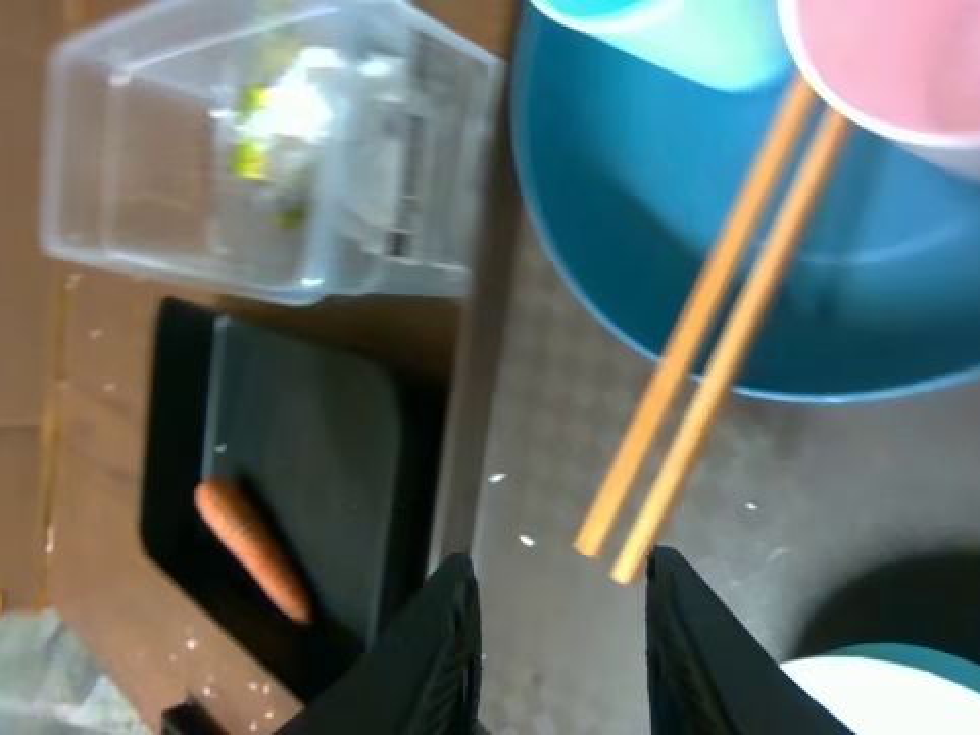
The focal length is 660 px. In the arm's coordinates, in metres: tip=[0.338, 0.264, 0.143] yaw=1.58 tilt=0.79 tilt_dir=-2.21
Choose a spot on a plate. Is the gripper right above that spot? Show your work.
Plate: pixel (954, 272)
Spot straight below the gripper: (843, 479)
Error right in the picture ≈ 0.033 m
Error up in the picture ≈ 0.063 m
Picture right, in the arm's axes = (cos(yaw), sin(yaw)) = (cos(1.58), sin(1.58)) = (-0.009, 1.000)
Picture up, in the arm's axes = (-sin(yaw), cos(yaw)) = (-1.000, -0.009)
Move = error right * picture right + error up * picture up = 0.033 * (-0.009, 1.000) + 0.063 * (-1.000, -0.009) = (-0.063, 0.032) m
New position = tip + move = (0.338, 0.264) + (-0.063, 0.032) = (0.275, 0.296) m
Distance to move = sqrt((-0.063)^2 + 0.032^2) = 0.071 m
Lined up (within 0.02 m)? 0.071 >= 0.02, so no
